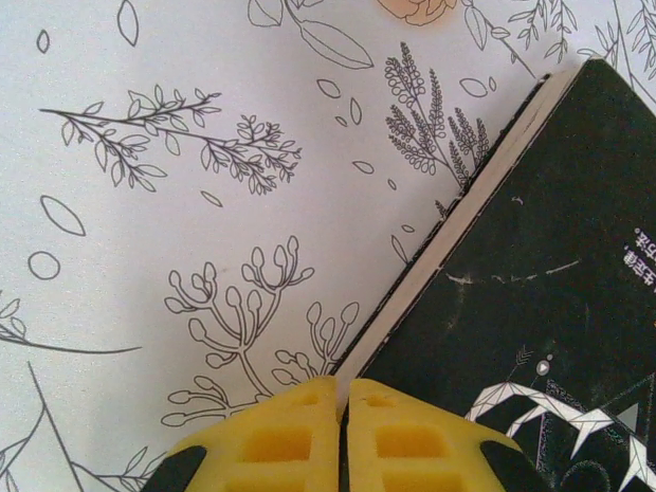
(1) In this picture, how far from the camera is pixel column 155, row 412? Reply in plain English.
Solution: The distance from the camera to pixel column 155, row 412 is 9.6cm.
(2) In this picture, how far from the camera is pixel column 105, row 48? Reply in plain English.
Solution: The distance from the camera to pixel column 105, row 48 is 9.1cm.
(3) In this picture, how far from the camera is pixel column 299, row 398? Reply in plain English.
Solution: The distance from the camera to pixel column 299, row 398 is 8.1cm.
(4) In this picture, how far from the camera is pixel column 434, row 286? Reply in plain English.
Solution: The distance from the camera to pixel column 434, row 286 is 9.7cm.
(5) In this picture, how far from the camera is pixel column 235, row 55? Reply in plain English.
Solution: The distance from the camera to pixel column 235, row 55 is 9.8cm.
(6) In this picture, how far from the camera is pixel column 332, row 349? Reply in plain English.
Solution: The distance from the camera to pixel column 332, row 349 is 10.6cm.
